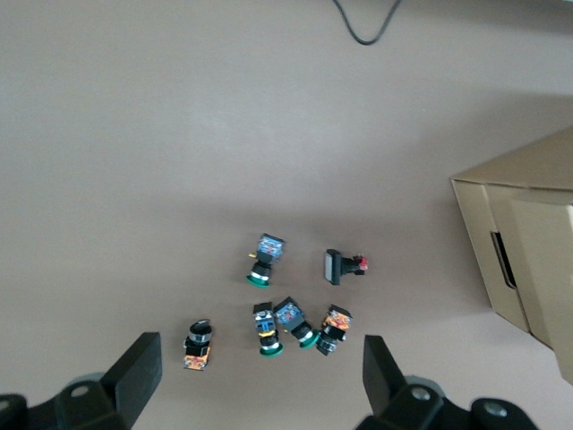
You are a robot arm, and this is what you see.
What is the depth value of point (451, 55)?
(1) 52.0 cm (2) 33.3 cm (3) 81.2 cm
(1) 52.0 cm
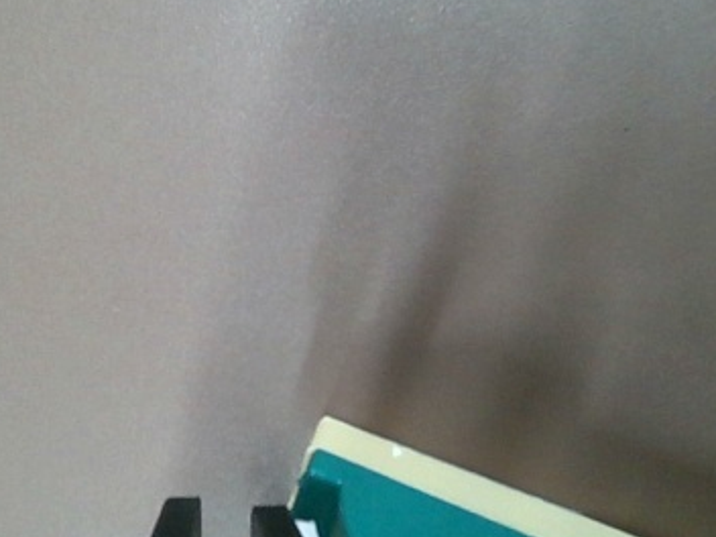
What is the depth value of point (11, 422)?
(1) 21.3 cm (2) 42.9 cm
(1) 21.3 cm
